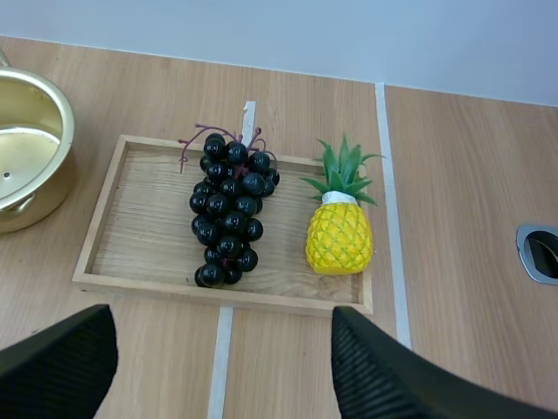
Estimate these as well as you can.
**Question:** In this picture, how far from the camera is the round metal grommet near (x=551, y=252)? Give it in meters.
**Answer:** Roughly 0.422 m from the viewpoint.

**Question:** Is the wooden tray near (x=138, y=215) less than 0.59 m out from the lens?
**Answer:** yes

**Question:** Of the yellow pineapple near (x=340, y=229) and pixel (x=81, y=28), which one is farther from the camera?
**Answer:** It's pixel (x=81, y=28).

**Question:** Find the distance between pixel (x=193, y=216) and the camera. Give it in meters.
**Answer:** Around 0.381 m.

**Question:** Work out how far pixel (x=279, y=116) is from the camera's viewpoint. Give it in meters.
**Answer:** Roughly 0.467 m from the viewpoint.

**Question:** Looking at this photo, what's the depth of pixel (x=460, y=46)? Give it in meters.
**Answer:** Somewhere near 0.462 m.

**Question:** I want to know how far pixel (x=470, y=343) is from the camera. Give it in meters.
**Answer:** Roughly 0.365 m.

